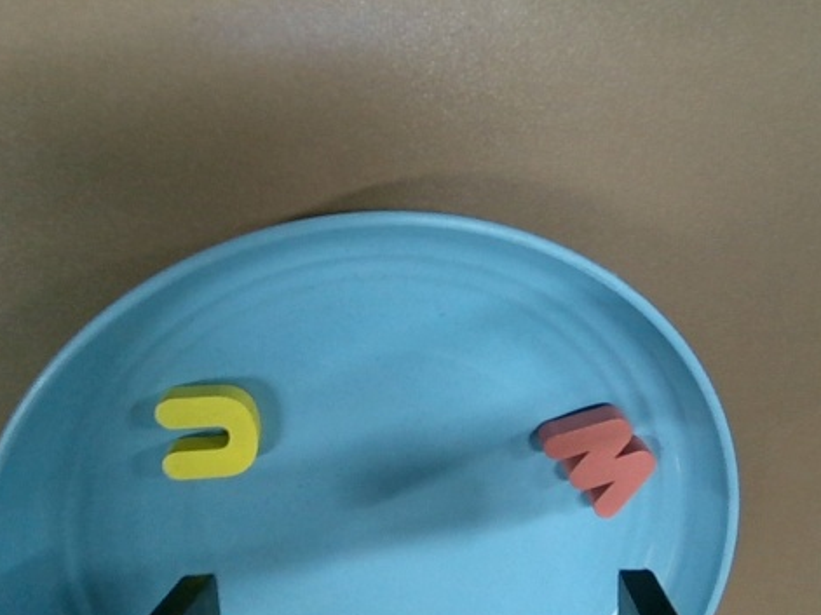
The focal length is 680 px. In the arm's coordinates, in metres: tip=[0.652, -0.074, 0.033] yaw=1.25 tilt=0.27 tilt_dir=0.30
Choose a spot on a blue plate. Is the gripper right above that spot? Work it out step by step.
Blue plate: pixel (417, 575)
Spot straight below the gripper: (407, 502)
Offset right in the image ≈ 0.001 m
Offset up in the image ≈ -0.026 m
Image right, in the arm's axes = (cos(yaw), sin(yaw)) = (cos(1.25), sin(1.25)) = (0.315, 0.949)
Image up, in the arm's axes = (-sin(yaw), cos(yaw)) = (-0.949, 0.315)
Move = offset right · image right + offset up · image up = 0.001 · (0.315, 0.949) + (-0.026) · (-0.949, 0.315) = (0.025, -0.007) m
New position = tip + move = (0.652, -0.074) + (0.025, -0.007) = (0.677, -0.081) m
Distance to move = √(0.025² + (-0.007)²) = 0.026 m
Lined up (within 0.02 m)? 0.026 ≥ 0.02, so no
